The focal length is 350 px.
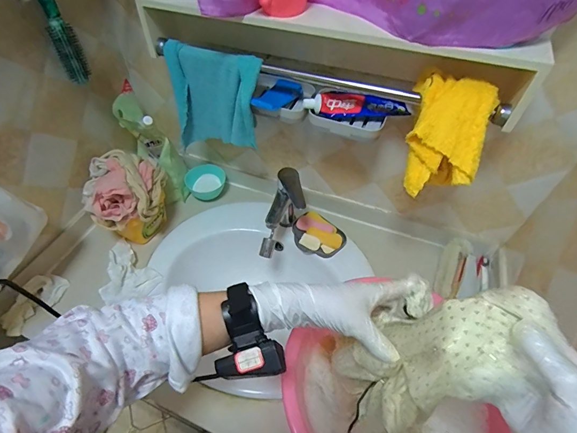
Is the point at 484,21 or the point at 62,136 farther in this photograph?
the point at 62,136

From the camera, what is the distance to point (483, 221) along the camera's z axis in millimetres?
741

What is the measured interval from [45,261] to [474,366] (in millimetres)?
791

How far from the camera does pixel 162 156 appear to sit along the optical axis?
30.00 inches

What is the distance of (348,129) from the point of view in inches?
23.13

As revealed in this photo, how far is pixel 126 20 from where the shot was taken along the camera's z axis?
691mm

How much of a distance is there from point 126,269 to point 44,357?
469 mm

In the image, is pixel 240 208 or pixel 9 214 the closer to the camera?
pixel 9 214

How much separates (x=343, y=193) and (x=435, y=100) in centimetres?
36.8

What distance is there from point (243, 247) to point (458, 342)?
57.5 cm

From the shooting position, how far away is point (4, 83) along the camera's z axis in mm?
542

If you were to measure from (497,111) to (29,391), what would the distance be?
0.604 metres

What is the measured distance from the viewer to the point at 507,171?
0.649 meters

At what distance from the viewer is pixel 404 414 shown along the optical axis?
1.104 ft

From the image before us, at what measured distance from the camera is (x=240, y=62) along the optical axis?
57.2 centimetres

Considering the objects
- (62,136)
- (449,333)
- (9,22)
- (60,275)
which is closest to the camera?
(449,333)

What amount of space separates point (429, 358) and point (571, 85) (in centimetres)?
46.8

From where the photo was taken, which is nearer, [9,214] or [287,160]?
[9,214]

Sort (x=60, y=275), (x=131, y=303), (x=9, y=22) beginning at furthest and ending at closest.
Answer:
1. (x=60, y=275)
2. (x=9, y=22)
3. (x=131, y=303)

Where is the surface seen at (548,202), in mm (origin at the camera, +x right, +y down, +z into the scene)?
(460, -24, 647)

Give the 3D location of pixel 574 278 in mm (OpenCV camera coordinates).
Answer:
(398, 87, 513)

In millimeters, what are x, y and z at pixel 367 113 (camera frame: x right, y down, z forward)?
(132, -173, 593)
